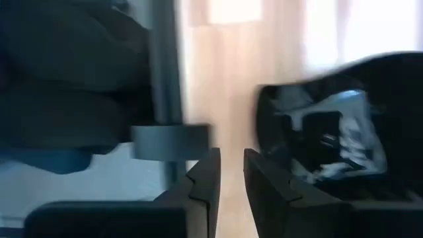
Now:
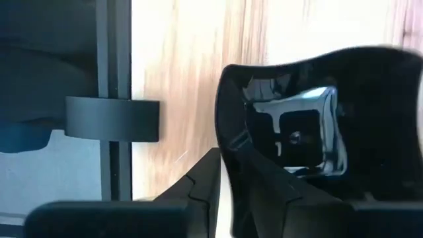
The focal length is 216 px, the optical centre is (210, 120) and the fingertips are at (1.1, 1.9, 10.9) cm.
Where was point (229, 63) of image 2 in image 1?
[265, 83]
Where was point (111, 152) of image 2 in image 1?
[169, 169]
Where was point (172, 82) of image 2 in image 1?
[218, 106]
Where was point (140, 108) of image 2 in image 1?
[192, 131]
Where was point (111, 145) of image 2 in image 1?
[169, 163]
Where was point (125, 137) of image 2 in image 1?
[182, 156]
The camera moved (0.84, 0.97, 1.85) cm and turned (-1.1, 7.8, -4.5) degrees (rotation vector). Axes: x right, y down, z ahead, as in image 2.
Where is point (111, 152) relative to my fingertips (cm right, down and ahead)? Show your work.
Match in image 1: (169, 169)
Lens distortion: small
Without the rotation = (169, 169) rotated by (1.1, -7.8, 4.5) degrees = (134, 162)
Shift in x = 134 - 111 = 23 px
Pixels from centre = 134 - 210 = -76 px
Depth = (focal length · move right - pixels from centre · move ahead) / shift = (216 · 0.84 - (-76) · 1.85) / 23 = (181.44 - (-140.6)) / 23 = 322.04 / 23 = 14.0 cm
Right of the camera = (x - centre x) · depth / focal length = (111 - 210) · 14.0 / 216 = -6.4 cm
Down from the camera = (y - centre y) · depth / focal length = (152 - 120) · 14.0 / 216 = 2.1 cm
From the fingertips = (right, down, depth) - fingertips = (-6.4, 2.1, 14.0) - (1.1, 1.9, 10.9) = (-7.5, 0.2, 3.1) cm
Between the fingers? no
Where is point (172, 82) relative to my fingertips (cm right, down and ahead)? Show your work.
Match in image 1: (218, 106)
Lens distortion: small
Without the rotation = (218, 106) rotated by (1.1, -7.8, 4.5) degrees = (190, 101)
Shift in y = 101 - 82 = 19 px
Pixels from centre = 101 - 120 = -19 px
Depth = (focal length · move down - pixels from centre · move ahead) / shift = (216 · 0.97 - (-19) · 1.85) / 19 = (209.52 - (-35.15)) / 19 = 244.67 / 19 = 12.9 cm
Right of the camera = (x - centre x) · depth / focal length = (172 - 210) · 12.9 / 216 = -2.3 cm
Down from the camera = (y - centre y) · depth / focal length = (82 - 120) · 12.9 / 216 = -2.3 cm
From the fingertips = (right, down, depth) - fingertips = (-2.3, -2.3, 12.9) - (1.1, 1.9, 10.9) = (-3.4, -4.2, 2.0) cm
Between the fingers? no
